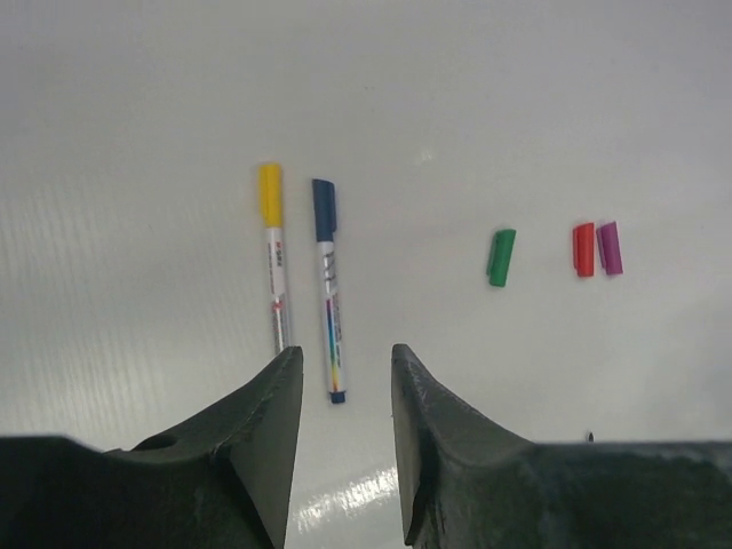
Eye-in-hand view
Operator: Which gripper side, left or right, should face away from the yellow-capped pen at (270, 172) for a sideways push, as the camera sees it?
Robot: Right
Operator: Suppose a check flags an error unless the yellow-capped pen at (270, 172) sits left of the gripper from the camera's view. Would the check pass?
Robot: Yes
